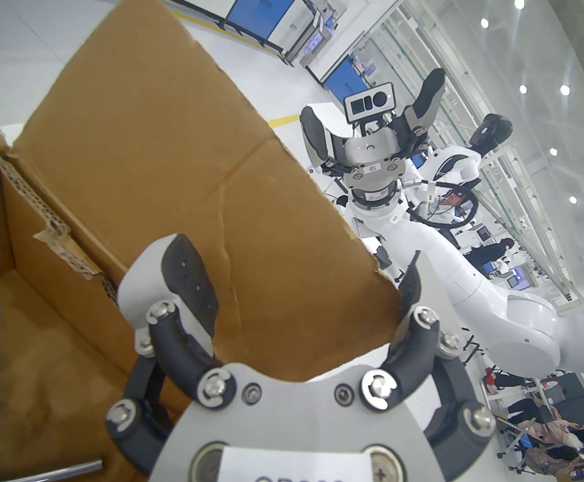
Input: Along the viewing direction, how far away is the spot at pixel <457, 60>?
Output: 4.317 m
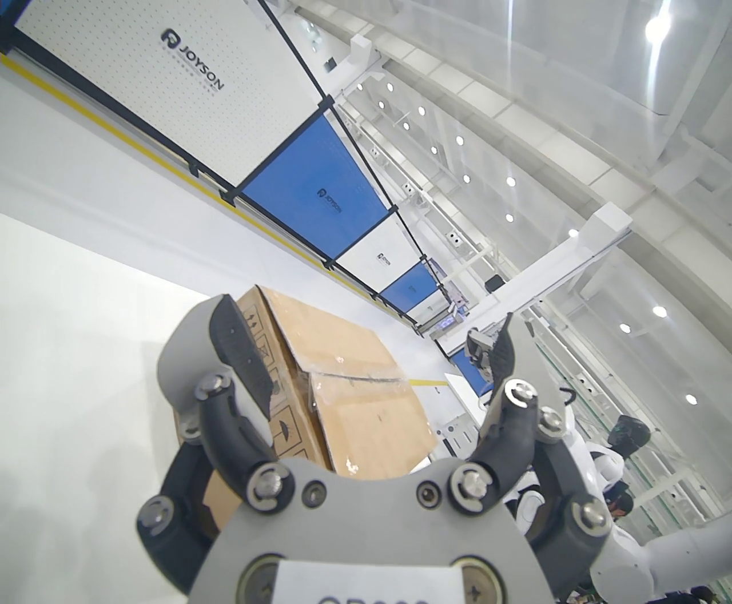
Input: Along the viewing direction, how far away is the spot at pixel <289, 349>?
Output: 0.265 m
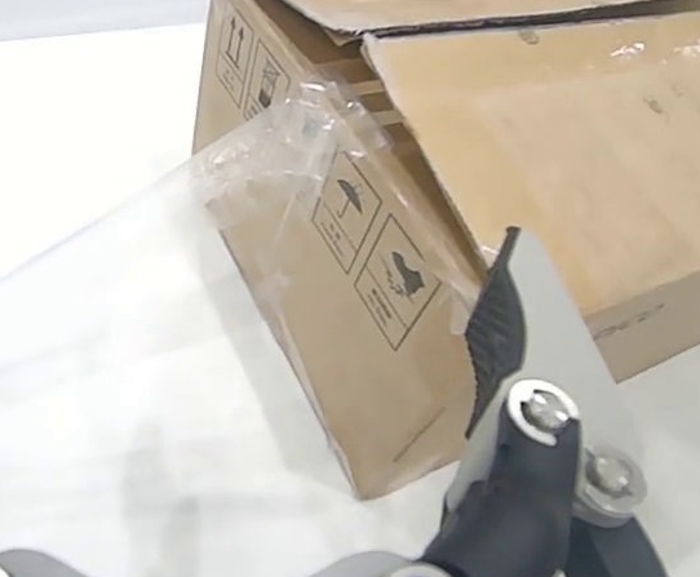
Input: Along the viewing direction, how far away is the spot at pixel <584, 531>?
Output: 0.094 m
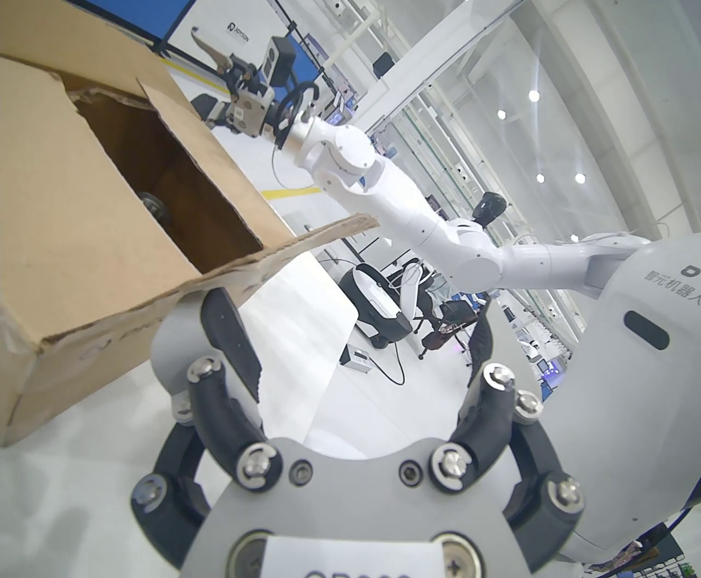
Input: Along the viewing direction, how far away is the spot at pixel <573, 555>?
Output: 0.307 m
